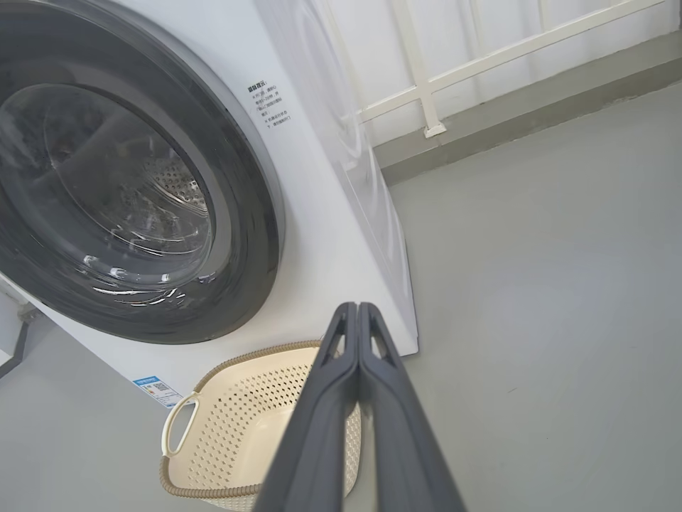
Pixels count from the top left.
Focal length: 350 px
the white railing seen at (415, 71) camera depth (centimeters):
103.1
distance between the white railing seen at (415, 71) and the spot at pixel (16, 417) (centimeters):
162.2
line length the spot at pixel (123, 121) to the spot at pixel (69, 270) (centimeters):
25.3
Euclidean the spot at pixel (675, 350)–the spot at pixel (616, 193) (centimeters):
40.7
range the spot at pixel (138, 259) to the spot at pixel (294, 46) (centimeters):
37.6
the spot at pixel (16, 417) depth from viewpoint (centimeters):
103.3
